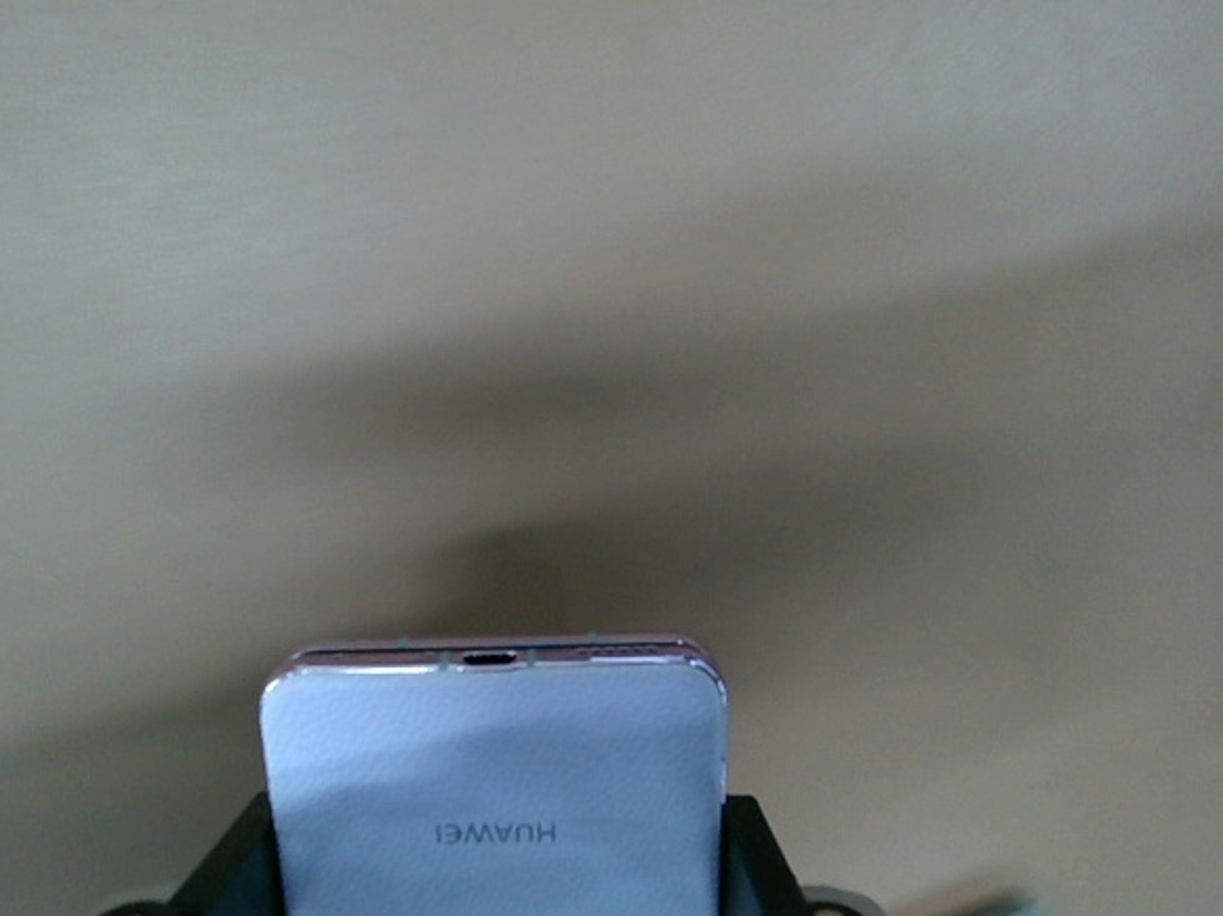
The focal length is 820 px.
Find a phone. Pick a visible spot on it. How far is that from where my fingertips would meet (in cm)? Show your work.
Where the fingertips would meet: pixel (504, 823), depth: about 16.4 cm
Phone: pixel (499, 805), depth: about 13.0 cm
Ahead = object depth - fingertip depth = 13.0 - 16.4 = -3.4 cm
Right of the fingertips: about 0.1 cm
Down from the fingertips: about -1.6 cm
Straight-line distance = sqrt(ahead^2 + right^2 + down^2) = sqrt((-3.4)^2 + 0.1^2 + (-1.6)^2) = 3.8 cm
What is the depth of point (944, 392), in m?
0.268
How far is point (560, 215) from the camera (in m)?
0.225
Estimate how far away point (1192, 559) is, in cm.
31.4
